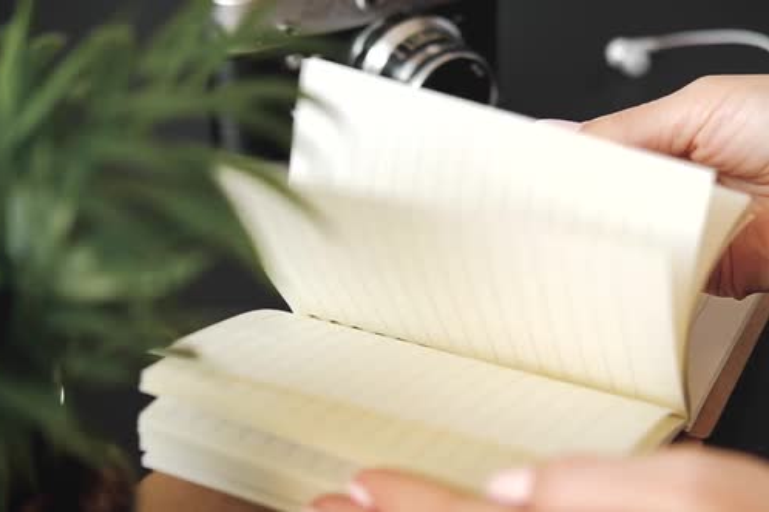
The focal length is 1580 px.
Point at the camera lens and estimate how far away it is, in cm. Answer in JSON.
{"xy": [425, 56], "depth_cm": 60.3}
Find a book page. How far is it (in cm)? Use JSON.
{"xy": [396, 400], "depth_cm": 38.9}
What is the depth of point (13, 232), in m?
0.32
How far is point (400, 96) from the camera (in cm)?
39.7
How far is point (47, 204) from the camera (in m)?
0.31
